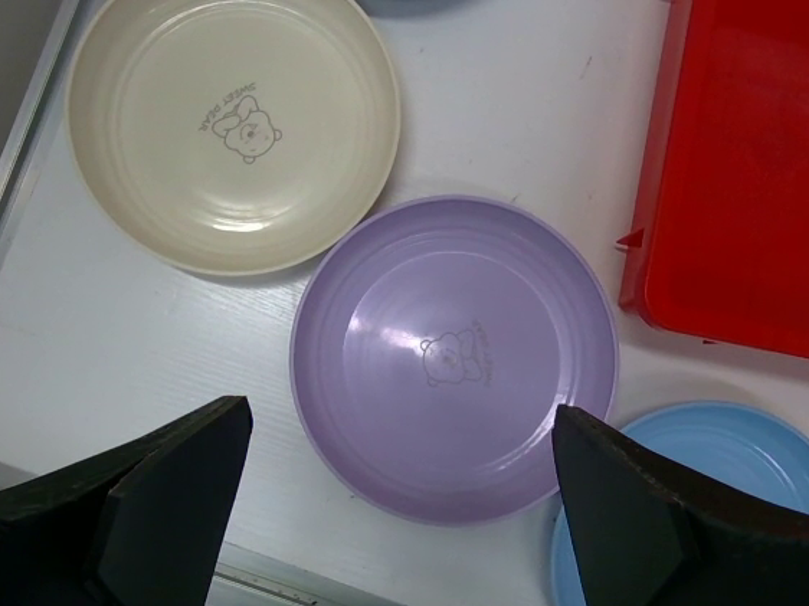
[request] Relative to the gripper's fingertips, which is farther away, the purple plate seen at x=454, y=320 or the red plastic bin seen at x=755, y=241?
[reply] the red plastic bin
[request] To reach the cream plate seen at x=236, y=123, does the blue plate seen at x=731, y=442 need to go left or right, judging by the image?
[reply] left
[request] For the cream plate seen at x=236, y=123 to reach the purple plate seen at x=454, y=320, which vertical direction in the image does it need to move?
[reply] down
